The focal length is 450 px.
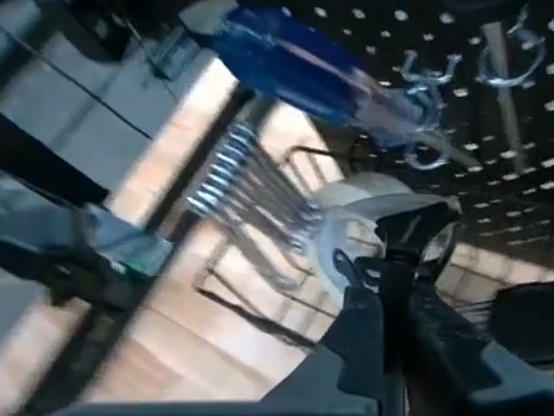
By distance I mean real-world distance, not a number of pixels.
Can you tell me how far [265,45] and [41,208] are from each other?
1.457ft

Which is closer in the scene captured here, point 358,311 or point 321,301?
point 358,311

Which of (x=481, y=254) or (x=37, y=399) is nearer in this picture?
(x=481, y=254)

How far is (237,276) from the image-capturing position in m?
0.563

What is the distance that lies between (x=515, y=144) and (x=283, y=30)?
174mm

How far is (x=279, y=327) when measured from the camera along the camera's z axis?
498 millimetres

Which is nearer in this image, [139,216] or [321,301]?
[321,301]

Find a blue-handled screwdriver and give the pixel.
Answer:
(309, 69)

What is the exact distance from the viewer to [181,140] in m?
0.748

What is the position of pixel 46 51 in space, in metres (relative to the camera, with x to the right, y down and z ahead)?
(-0.371, -0.256, 0.815)

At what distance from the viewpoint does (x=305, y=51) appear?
0.558 ft

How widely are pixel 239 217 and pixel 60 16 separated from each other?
14.3 centimetres

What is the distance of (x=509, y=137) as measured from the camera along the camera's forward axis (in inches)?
10.08

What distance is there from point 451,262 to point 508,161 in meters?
0.181

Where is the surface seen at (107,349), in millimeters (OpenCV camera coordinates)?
(-207, 176, 590)

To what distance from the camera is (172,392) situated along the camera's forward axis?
523 mm

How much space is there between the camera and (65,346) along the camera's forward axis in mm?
615

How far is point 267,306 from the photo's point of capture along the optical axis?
1.710 ft
